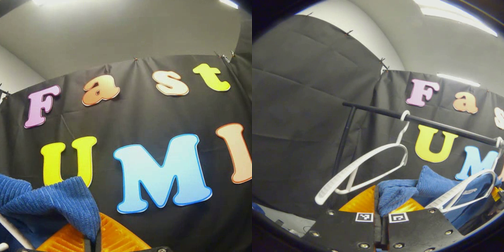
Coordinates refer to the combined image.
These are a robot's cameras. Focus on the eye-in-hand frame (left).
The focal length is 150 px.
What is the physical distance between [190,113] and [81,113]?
0.571m

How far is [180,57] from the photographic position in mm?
951

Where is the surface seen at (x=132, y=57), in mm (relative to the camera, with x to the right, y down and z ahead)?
(199, -1458, 2571)

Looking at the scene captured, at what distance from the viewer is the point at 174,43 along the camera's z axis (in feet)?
7.274

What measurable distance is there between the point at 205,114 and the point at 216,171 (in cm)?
30.5

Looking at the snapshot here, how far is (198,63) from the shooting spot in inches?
35.08

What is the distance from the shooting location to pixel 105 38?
6.629ft

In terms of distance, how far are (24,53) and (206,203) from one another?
293.4cm

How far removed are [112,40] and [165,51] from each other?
38.43 inches

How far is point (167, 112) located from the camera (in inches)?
27.42

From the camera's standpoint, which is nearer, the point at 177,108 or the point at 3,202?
the point at 3,202

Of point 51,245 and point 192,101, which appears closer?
point 51,245

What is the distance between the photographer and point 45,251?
2.04 inches

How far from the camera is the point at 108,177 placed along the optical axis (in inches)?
22.56

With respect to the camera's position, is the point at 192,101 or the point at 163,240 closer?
the point at 163,240

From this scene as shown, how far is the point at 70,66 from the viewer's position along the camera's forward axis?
8.322 feet

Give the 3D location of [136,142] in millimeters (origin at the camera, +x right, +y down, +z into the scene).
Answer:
(47, 77, 630)
